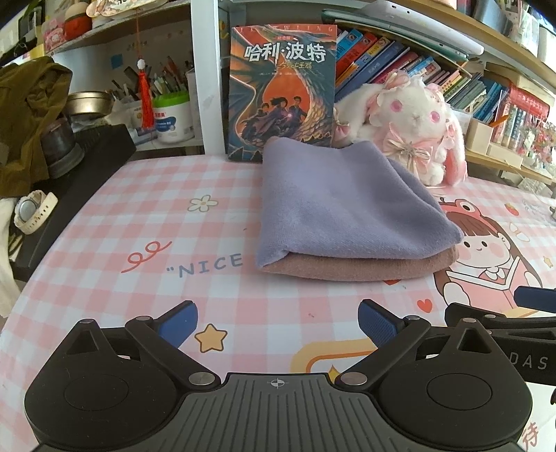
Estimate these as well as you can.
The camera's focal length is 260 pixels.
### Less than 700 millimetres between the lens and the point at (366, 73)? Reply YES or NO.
YES

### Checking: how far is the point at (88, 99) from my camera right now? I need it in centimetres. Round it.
That's 37 centimetres.

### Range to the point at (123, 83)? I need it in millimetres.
The depth is 498 millimetres.

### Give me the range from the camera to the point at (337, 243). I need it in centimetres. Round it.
Looks like 20 centimetres.

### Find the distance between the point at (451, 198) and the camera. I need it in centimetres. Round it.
Estimated at 35 centimetres.

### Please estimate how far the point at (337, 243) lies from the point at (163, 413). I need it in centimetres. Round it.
Close to 17 centimetres.

